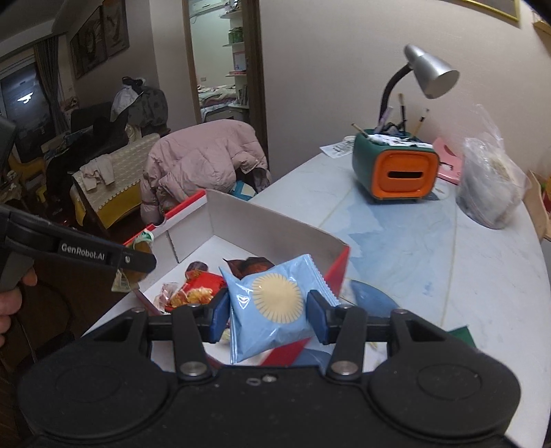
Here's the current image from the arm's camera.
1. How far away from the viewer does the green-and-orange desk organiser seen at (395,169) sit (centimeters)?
about 50.8 centimeters
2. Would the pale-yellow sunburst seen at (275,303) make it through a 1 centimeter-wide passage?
no
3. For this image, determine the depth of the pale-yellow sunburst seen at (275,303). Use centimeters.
about 13.4 centimeters
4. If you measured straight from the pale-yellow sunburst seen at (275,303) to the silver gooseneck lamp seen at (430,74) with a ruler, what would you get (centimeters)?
about 70.3 centimeters
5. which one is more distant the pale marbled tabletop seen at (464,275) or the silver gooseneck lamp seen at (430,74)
the silver gooseneck lamp
